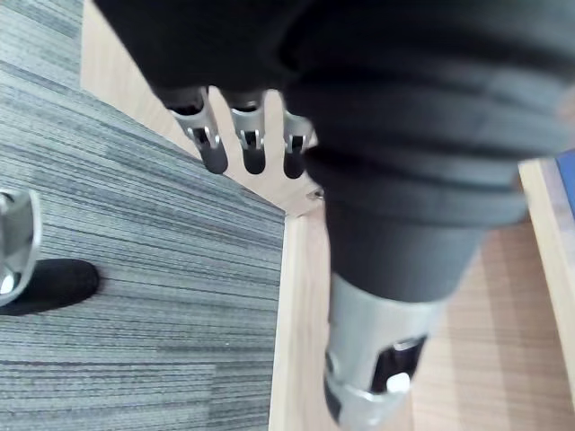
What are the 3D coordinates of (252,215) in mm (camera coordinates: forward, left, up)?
(562, 87, 17)

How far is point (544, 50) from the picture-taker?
0.034 meters

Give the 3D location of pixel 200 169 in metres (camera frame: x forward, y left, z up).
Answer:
(0.526, 0.180, 0.105)

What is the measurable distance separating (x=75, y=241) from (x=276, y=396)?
406mm

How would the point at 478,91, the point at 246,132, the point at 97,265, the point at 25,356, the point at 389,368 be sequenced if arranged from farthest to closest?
the point at 97,265 > the point at 25,356 > the point at 246,132 > the point at 389,368 > the point at 478,91

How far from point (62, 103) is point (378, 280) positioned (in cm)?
56.8

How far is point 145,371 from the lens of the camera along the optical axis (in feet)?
1.280

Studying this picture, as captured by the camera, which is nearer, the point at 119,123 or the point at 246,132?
the point at 246,132

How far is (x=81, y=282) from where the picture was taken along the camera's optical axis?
0.361m

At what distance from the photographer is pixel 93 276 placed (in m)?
0.378

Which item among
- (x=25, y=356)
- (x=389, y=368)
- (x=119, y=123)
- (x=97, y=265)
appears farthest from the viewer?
(x=119, y=123)

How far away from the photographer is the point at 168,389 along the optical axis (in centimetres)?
40.0

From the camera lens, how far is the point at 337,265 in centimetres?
5.8

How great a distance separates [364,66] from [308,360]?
1.690ft

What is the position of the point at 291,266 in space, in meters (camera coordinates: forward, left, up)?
(0.548, 0.004, -0.088)

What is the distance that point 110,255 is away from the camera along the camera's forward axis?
0.404 m

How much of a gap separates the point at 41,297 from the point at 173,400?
228mm

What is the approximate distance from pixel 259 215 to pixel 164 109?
0.262m

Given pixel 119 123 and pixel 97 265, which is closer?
pixel 97 265

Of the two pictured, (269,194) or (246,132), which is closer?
(246,132)

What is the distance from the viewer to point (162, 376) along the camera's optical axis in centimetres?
39.9

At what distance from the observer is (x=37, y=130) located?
0.395 metres
